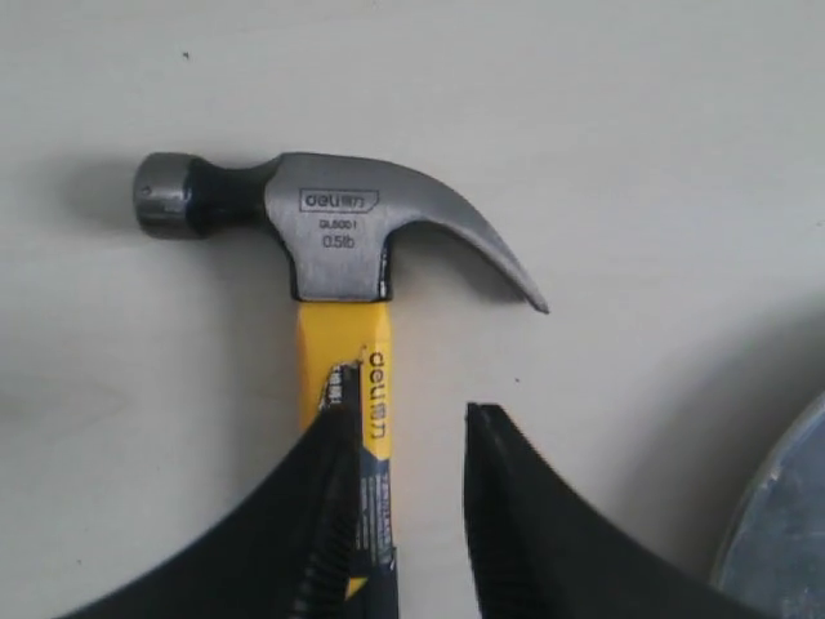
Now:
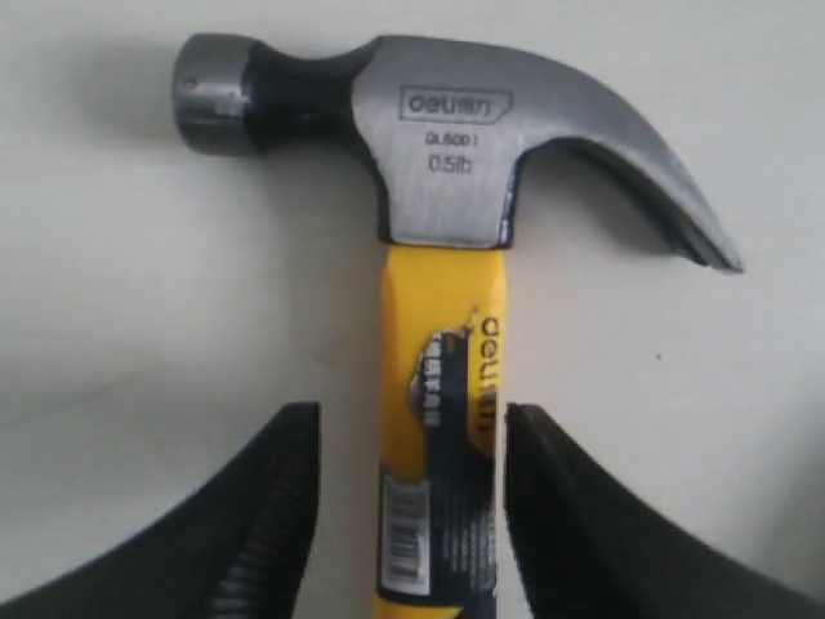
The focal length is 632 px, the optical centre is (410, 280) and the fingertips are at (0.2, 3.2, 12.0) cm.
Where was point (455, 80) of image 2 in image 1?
[338, 183]
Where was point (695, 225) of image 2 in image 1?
[512, 278]
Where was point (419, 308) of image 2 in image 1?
[323, 348]
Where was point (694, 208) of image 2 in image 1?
[509, 267]
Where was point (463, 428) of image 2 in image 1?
[360, 437]
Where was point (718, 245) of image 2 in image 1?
[529, 293]
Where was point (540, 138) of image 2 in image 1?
[400, 222]
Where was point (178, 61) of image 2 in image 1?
[137, 174]
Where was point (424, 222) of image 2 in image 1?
[323, 284]
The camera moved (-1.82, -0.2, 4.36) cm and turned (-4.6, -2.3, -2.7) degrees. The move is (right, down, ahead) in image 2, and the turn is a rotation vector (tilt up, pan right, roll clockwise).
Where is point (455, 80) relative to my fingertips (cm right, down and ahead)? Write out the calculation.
In image 1: (338, 183)
Lens distortion: small
Corrected for the turn = (338, 183) rotated by (4.6, 2.3, 2.7) degrees = (369, 128)
Shift in x = 369 - 455 = -86 px
Pixels from centre = 369 - 410 = -41 px
Depth = (focal length · move right - pixels from centre · move ahead) / shift = (632 · (-1.82) - (-41) · 4.36) / (-86) = (-1150.24 - (-178.76)) / (-86) = -971.48 / (-86) = 11.3 cm
Right of the camera = (x - centre x) · depth / focal length = (455 - 410) · 11.3 / 632 = 0.8 cm
Down from the camera = (y - centre y) · depth / focal length = (80 - 280) · 11.3 / 632 = -3.6 cm
Offset = (right, down, depth) - fingertips = (0.8, -3.6, 11.3) - (0.2, 3.2, 12.0) = (0.6, -6.8, -0.7) cm
Between the fingers? no
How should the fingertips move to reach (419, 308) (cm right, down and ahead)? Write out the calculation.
In image 1: (323, 348)
Lens distortion: small
Corrected for the turn = (323, 348) rotated by (4.6, 2.3, 2.7) degrees = (347, 293)
Shift in x = 347 - 419 = -72 px
Pixels from centre = 347 - 410 = -63 px
Depth = (focal length · move right - pixels from centre · move ahead) / shift = (632 · (-1.82) - (-63) · 4.36) / (-72) = (-1150.24 - (-274.68)) / (-72) = -875.56 / (-72) = 12.2 cm
Right of the camera = (x - centre x) · depth / focal length = (419 - 410) · 12.2 / 632 = 0.2 cm
Down from the camera = (y - centre y) · depth / focal length = (308 - 280) · 12.2 / 632 = 0.5 cm
Offset = (right, down, depth) - fingertips = (0.2, 0.5, 12.2) - (0.2, 3.2, 12.0) = (0.0, -2.7, 0.2) cm
Between the fingers? no
